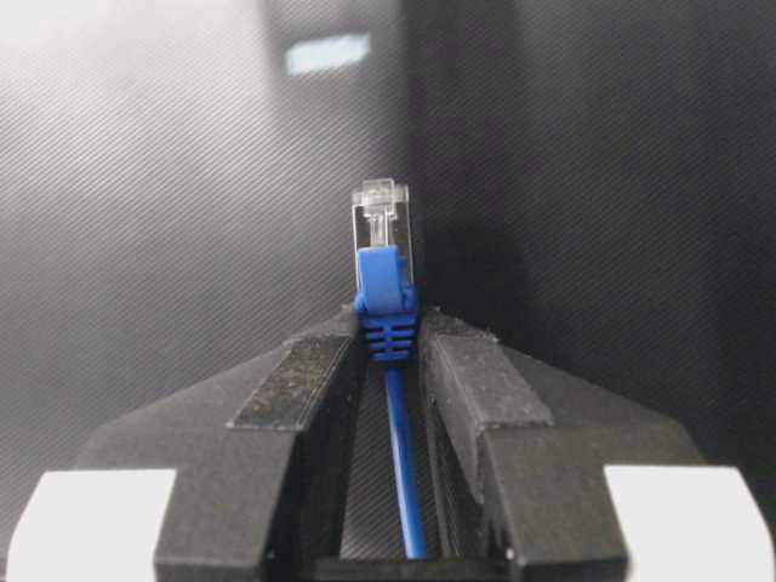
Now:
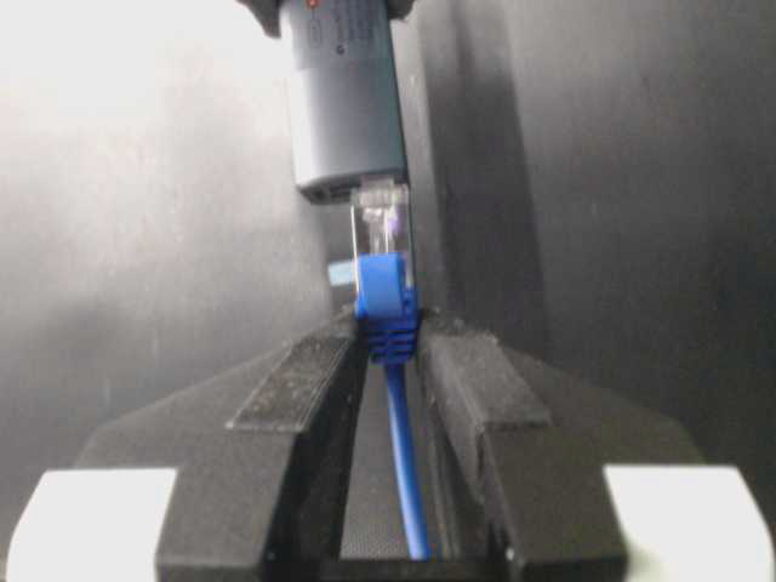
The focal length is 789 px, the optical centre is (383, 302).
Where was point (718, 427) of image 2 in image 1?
[774, 264]
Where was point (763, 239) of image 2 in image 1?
out of view
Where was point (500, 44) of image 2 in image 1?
out of view
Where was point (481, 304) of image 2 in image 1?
[490, 116]
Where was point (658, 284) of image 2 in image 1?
[709, 91]
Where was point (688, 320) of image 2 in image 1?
[743, 136]
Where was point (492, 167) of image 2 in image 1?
out of view
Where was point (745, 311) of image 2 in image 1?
out of view
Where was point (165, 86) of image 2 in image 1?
out of view
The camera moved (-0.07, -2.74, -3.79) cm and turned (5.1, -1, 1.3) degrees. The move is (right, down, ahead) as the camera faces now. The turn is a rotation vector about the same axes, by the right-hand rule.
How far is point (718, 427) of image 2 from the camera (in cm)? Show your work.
Same point in image 1: (774, 264)
Lens distortion: small
Without the rotation = (774, 264) rotated by (-5.1, 1, -1.3) degrees = (791, 325)
Parallax in y = 325 - 427 = -102 px
Pixels from centre = 325 - 302 = 23 px
Depth = (focal length * move down - pixels from centre * move ahead) / parallax = (789 * (-2.74) - 23 * (-3.79)) / (-102) = (-2161.86 - (-87.17)) / (-102) = -2074.69 / (-102) = 20.3 cm
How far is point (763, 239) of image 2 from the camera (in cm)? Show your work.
Same point in image 1: out of view, so can't triangulate
Depth ~ 21.0 cm
